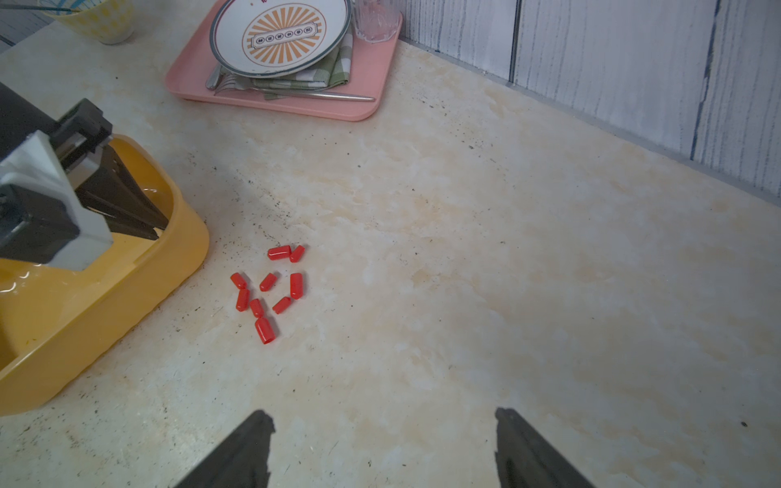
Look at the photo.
Q1. lateral offset of the little red sleeves at x=267, y=282 from the gripper fingers, in centimetres?
A1. left by 12.0 centimetres

Q2. If I'm looking through this camera, how far away is the little red sleeves at x=267, y=282, in centimetres?
A2. 27.3 centimetres

